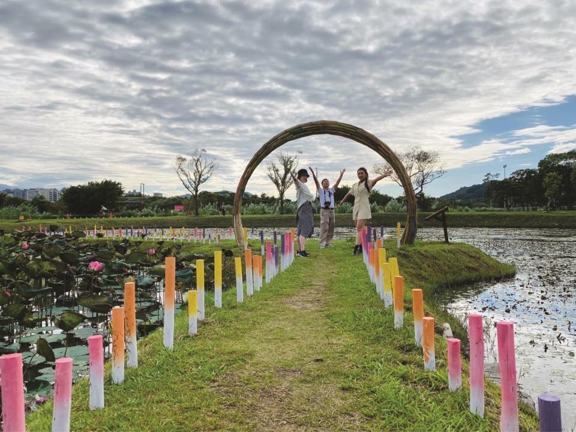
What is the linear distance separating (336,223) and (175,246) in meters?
21.6

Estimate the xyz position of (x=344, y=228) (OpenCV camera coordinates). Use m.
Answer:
(3.77, 0.87, 28.16)

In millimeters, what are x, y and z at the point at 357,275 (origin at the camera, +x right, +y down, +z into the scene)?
(1354, 1167, 8195)

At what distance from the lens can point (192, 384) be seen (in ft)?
11.8

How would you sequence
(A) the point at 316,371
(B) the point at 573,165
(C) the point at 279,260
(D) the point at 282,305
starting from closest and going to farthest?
1. (A) the point at 316,371
2. (D) the point at 282,305
3. (C) the point at 279,260
4. (B) the point at 573,165

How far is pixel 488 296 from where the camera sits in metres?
9.25

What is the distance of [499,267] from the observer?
475 inches

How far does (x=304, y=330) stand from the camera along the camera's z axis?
16.3ft

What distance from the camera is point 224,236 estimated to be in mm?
17672

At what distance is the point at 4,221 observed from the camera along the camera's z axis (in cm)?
2711

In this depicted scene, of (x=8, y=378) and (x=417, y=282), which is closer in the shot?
(x=8, y=378)

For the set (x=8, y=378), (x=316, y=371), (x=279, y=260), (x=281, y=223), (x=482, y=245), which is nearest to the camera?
(x=8, y=378)

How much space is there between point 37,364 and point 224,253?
725 centimetres

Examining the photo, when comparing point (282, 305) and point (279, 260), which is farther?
point (279, 260)

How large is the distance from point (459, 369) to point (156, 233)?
67.3 feet

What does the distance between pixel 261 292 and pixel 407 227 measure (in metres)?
6.65

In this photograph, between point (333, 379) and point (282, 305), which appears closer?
point (333, 379)

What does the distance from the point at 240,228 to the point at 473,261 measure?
271 inches

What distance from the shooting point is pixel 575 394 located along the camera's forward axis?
14.1 ft

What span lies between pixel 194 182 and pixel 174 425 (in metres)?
38.1

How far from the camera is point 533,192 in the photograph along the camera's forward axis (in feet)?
222

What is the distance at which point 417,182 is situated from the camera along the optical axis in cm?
5016

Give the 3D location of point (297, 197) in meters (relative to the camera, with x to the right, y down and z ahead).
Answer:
(0.26, -0.51, 11.60)
